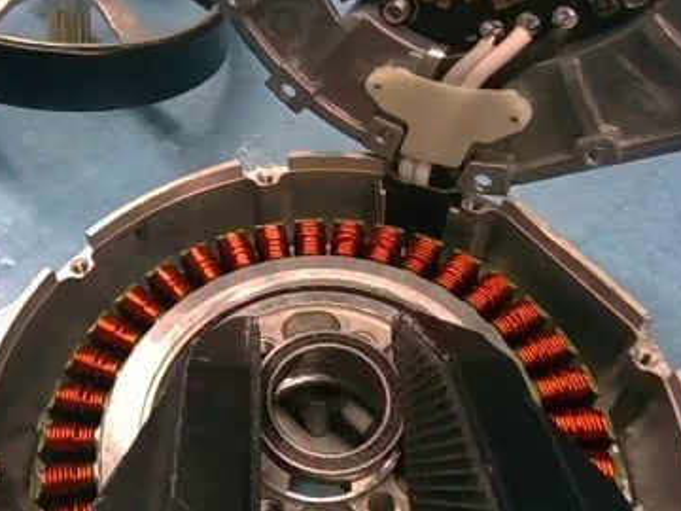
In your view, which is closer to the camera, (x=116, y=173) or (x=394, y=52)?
(x=394, y=52)

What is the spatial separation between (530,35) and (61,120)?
134 mm

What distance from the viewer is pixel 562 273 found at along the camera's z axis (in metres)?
0.118

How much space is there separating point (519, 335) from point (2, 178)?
5.25 inches

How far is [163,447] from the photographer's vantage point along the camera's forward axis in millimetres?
70

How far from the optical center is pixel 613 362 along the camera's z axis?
4.47 inches

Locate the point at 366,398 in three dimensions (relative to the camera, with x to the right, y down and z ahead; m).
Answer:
(0.003, 0.020, 0.107)

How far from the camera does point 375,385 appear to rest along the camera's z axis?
0.105 meters

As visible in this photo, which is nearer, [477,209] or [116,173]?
[477,209]

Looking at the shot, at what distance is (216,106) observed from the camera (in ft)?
0.654

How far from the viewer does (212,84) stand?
0.672 ft

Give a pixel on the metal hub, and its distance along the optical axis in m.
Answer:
(328, 409), 0.107 m

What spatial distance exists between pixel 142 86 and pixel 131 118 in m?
0.029

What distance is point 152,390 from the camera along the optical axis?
0.108m

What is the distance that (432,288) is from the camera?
0.119 metres

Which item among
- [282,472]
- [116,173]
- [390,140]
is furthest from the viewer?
[116,173]

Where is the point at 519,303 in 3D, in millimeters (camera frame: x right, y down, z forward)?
(27, 7, 119)

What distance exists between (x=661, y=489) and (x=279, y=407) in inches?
1.99
